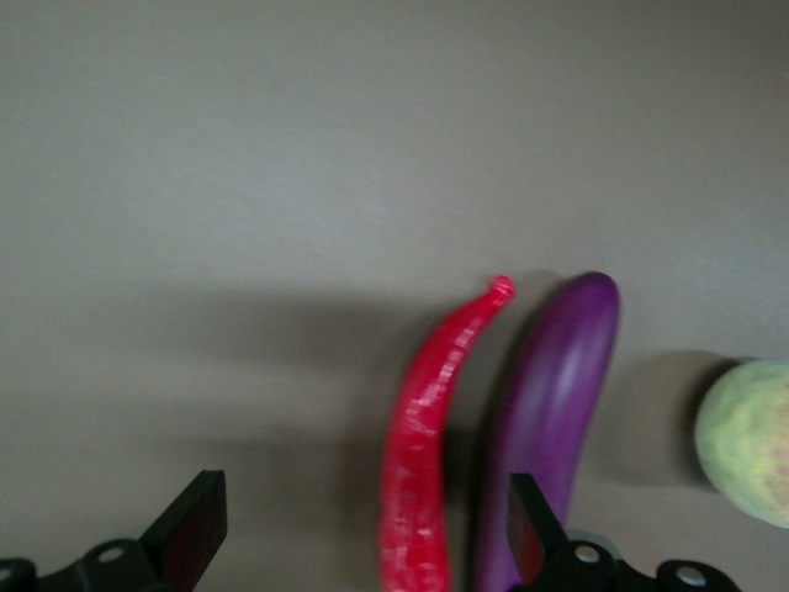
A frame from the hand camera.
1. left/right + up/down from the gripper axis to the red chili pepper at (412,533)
Right by 1.7 centimetres, down by 4.8 centimetres
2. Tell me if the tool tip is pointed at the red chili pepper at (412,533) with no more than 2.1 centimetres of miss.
No
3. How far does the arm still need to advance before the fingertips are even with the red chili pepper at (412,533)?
4.9 centimetres
